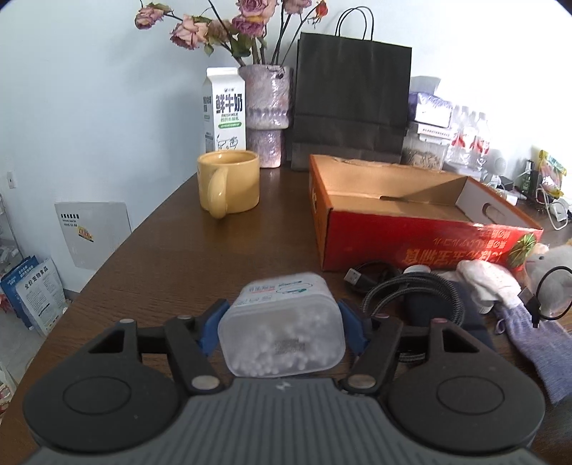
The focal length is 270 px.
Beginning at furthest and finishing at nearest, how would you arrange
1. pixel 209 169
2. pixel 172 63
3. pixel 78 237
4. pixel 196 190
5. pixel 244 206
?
pixel 78 237
pixel 172 63
pixel 196 190
pixel 244 206
pixel 209 169

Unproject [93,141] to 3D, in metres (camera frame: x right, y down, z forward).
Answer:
(-0.638, -0.324, 0.682)

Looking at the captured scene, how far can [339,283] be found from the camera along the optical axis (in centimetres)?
26.0

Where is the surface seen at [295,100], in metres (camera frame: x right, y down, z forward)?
(0.025, -0.298, 0.520)

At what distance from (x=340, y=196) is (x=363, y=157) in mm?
180

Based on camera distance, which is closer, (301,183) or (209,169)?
(209,169)

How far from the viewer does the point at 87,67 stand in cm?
54.7

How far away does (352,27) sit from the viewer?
494 millimetres

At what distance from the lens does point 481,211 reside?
387 millimetres

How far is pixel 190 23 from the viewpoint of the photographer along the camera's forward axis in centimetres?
34.3

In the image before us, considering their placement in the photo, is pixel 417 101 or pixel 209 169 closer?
pixel 209 169

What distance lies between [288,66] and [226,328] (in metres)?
0.566

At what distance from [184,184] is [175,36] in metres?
0.297

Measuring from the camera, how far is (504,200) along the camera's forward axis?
0.327 m

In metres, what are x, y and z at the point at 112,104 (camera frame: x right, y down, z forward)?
(-0.532, -0.415, 0.621)

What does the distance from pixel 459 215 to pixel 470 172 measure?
212mm

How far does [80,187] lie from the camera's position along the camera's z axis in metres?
0.769

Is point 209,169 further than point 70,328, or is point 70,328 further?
point 209,169

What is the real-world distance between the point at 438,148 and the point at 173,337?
649 millimetres

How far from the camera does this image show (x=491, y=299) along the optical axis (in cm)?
20.4

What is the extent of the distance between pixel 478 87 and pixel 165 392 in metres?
0.893

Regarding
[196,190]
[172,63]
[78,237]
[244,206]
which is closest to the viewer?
[244,206]

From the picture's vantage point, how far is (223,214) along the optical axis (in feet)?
1.119
